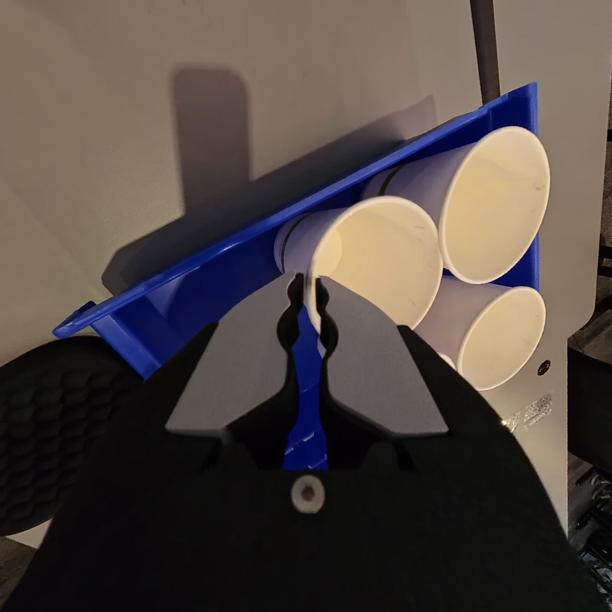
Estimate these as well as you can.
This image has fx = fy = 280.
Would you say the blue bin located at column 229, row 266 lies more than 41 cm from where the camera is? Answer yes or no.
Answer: No.
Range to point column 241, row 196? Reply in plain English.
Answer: 22.0 cm from the camera.
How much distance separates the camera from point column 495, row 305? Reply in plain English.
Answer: That's 20.5 cm.
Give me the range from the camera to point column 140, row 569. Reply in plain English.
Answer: I'd estimate 4.1 cm.
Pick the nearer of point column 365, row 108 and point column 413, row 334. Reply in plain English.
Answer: Should be point column 413, row 334.
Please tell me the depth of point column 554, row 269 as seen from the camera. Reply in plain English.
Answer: Close to 39.0 cm.
